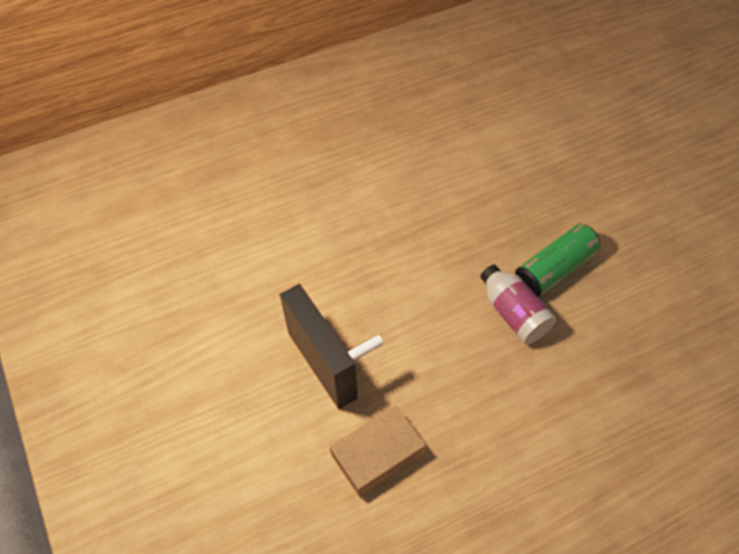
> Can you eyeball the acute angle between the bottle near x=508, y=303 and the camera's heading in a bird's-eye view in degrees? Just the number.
31
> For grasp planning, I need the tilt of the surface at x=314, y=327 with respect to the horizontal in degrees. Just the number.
0
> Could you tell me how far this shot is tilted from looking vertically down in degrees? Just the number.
34
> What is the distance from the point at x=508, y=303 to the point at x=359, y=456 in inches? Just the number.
11.8
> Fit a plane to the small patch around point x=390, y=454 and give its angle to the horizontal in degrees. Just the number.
0
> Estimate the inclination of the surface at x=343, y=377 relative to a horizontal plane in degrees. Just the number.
89
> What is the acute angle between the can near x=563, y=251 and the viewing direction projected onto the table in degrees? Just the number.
52
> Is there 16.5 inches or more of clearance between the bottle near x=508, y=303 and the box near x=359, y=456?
no
